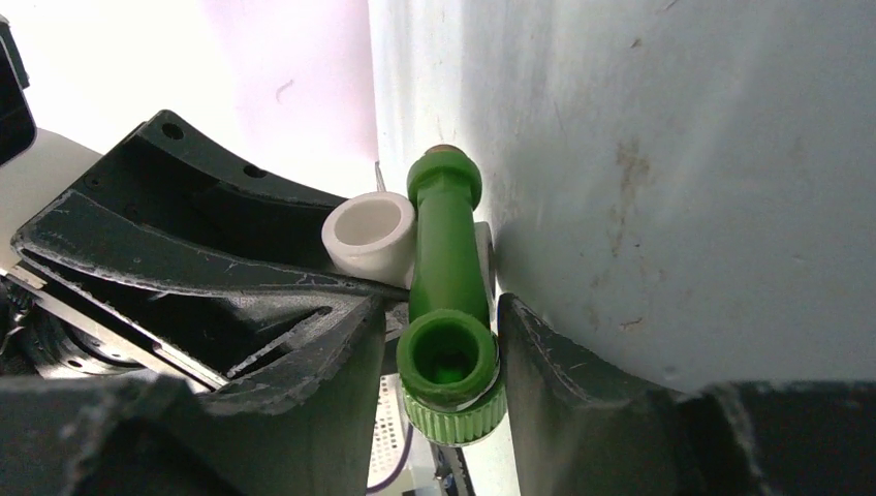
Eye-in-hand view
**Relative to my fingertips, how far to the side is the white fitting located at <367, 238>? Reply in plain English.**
The horizontal offset in the image from the tool tip to the white fitting located at <367, 238> is 2.6 cm left.

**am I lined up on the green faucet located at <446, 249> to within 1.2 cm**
no

